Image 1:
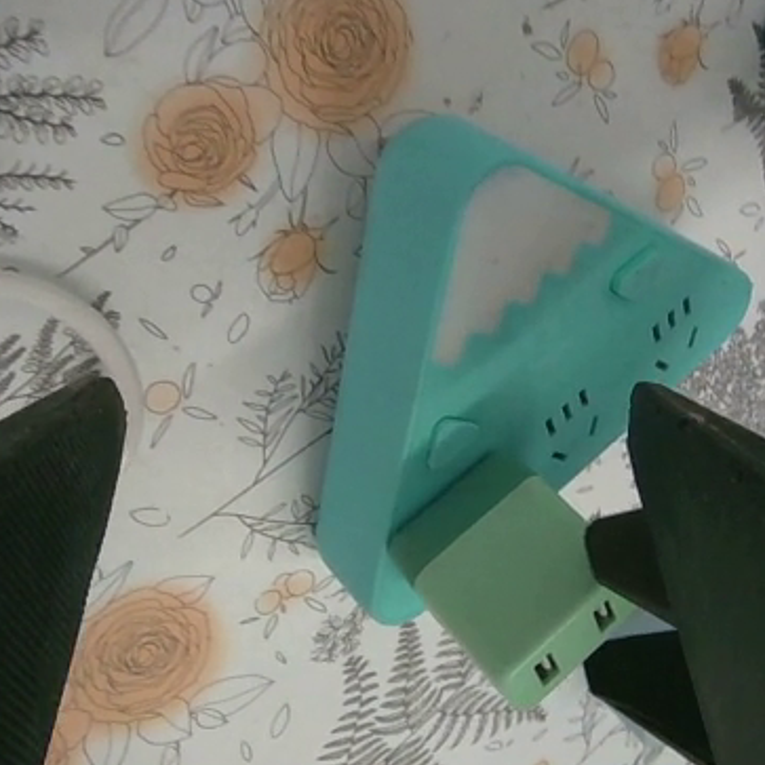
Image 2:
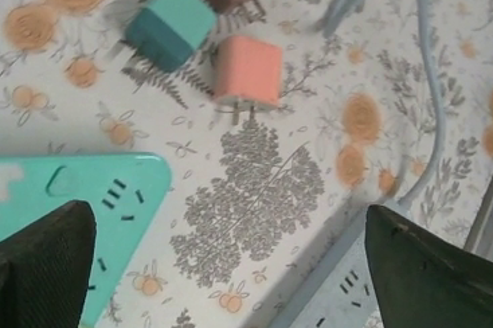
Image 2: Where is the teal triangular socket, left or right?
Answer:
left
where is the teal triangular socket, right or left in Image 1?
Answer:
right
